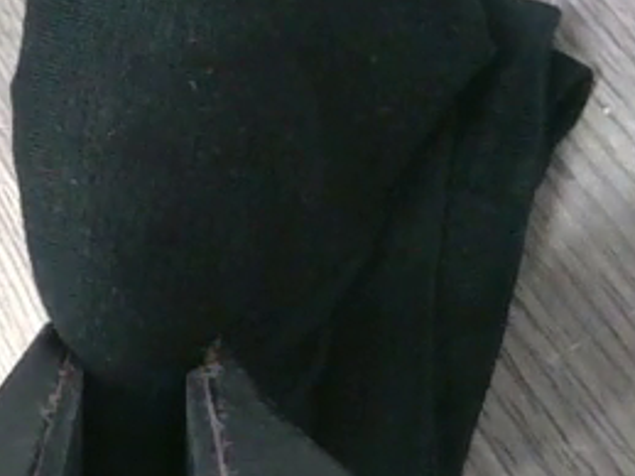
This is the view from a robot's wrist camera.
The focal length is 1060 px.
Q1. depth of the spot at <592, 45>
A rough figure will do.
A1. 17 centimetres

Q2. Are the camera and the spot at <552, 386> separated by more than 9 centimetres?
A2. yep

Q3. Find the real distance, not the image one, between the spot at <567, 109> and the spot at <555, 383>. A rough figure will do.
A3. 4 centimetres

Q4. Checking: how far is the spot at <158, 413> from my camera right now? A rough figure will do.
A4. 12 centimetres

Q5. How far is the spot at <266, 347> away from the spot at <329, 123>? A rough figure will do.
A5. 3 centimetres

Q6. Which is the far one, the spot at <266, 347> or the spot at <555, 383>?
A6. the spot at <555, 383>

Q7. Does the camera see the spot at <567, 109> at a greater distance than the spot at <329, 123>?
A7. yep

